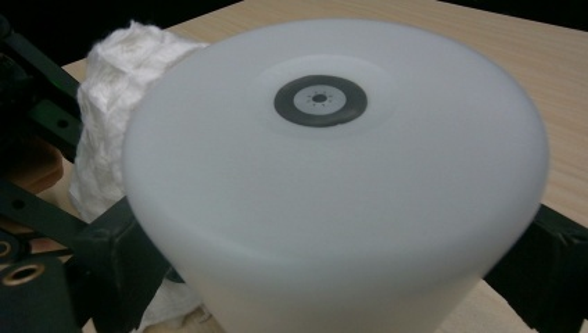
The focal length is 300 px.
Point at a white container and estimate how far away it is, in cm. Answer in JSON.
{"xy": [333, 201], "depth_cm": 4.0}
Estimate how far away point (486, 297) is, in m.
0.144
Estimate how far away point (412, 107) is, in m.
0.052
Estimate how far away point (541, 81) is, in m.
0.265
